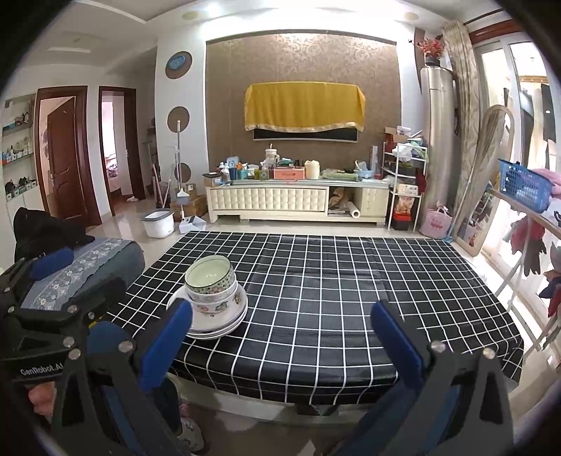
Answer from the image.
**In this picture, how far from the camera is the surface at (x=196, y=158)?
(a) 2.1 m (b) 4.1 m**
a

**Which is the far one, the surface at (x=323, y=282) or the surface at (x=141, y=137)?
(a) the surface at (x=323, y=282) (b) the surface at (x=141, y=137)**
b

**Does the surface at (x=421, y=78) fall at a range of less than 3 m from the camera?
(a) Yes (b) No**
a

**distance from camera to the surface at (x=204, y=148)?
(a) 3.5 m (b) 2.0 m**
b

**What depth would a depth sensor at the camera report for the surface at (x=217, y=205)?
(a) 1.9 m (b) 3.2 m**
a

